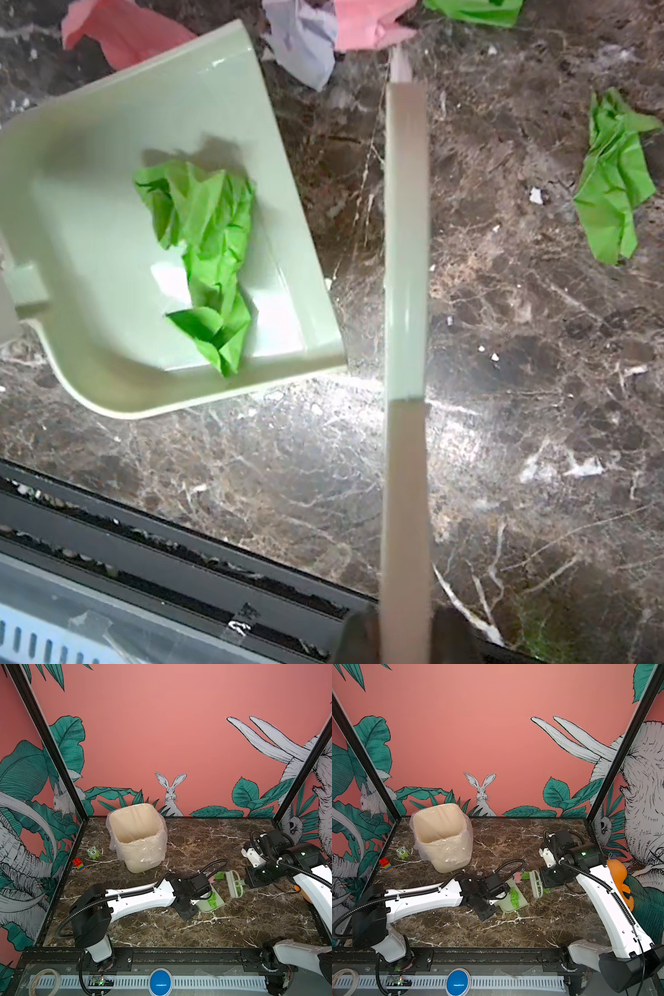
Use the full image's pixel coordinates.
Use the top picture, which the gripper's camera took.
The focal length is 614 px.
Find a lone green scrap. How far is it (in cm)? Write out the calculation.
Position in the image: (612, 181)
Endpoints: (601, 263), (631, 107)
Span in pixels = sqrt((631 - 601)^2 + (263 - 107)^2) = 159 px
Actual span ≈ 6.8 cm
Depth = focal length * actual span / span in pixels = 614 * 6.8 / 159 = 26.3 cm
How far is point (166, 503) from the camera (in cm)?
36.2
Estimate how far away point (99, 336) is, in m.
0.274
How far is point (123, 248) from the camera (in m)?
0.268
